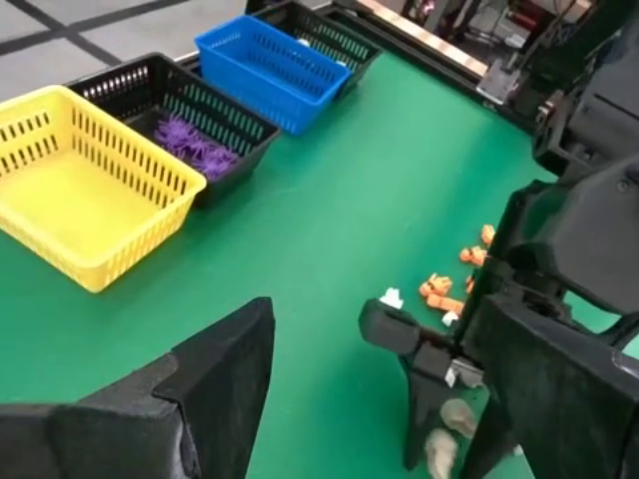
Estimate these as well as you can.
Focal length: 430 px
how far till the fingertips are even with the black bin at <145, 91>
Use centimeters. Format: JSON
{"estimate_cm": 33}

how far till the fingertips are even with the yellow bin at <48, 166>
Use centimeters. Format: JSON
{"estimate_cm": 24}

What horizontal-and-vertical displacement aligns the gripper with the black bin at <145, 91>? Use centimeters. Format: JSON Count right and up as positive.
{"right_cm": -19, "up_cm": 5}

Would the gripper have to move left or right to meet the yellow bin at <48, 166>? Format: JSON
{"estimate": "left"}

